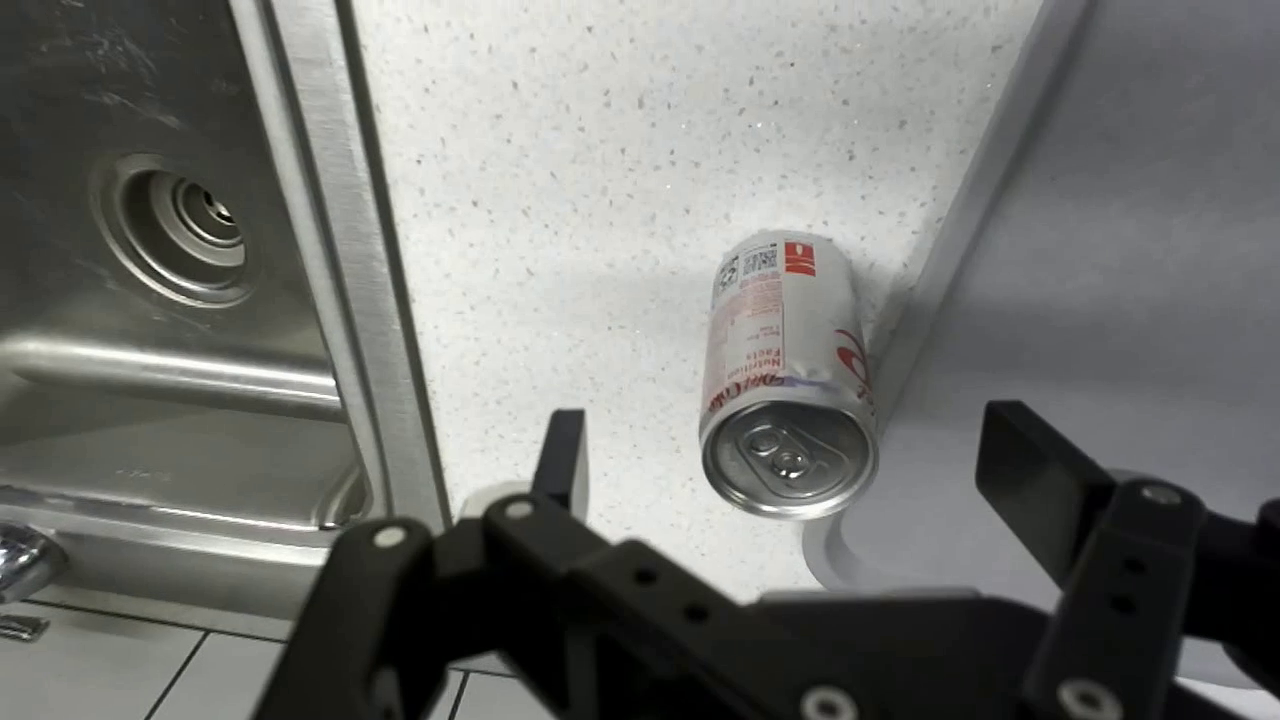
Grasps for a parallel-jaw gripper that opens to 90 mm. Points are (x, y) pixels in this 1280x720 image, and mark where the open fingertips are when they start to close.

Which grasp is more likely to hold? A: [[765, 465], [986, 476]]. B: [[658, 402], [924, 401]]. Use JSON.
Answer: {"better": "B", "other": "finger_hits_object"}

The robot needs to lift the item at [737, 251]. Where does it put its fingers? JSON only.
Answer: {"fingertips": [[675, 396], [905, 395]]}

